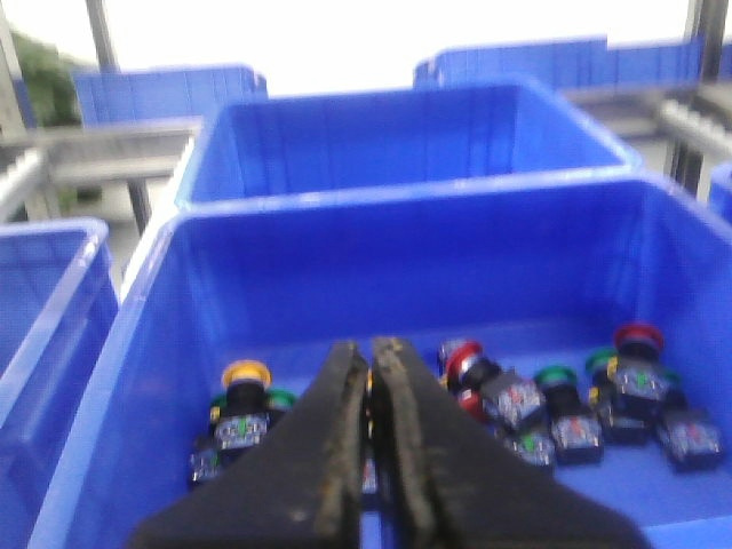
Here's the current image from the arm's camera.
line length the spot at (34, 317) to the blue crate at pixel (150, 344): 19.8 centimetres.
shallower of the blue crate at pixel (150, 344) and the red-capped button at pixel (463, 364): The blue crate.
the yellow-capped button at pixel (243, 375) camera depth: 44.4 centimetres.
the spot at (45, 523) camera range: 24.3 centimetres.
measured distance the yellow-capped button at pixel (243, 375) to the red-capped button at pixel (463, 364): 17.6 centimetres.
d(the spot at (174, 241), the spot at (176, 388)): 11.3 centimetres.
